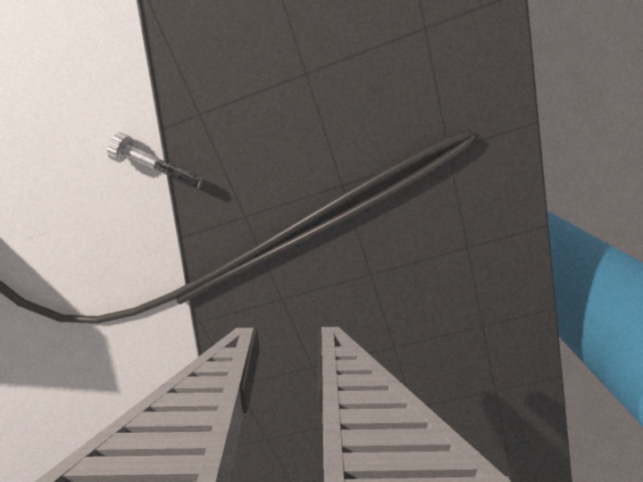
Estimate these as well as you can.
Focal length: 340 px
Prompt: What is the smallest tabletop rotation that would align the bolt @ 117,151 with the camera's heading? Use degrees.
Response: 69 deg

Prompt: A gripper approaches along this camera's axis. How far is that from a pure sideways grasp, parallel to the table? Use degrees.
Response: 67 deg

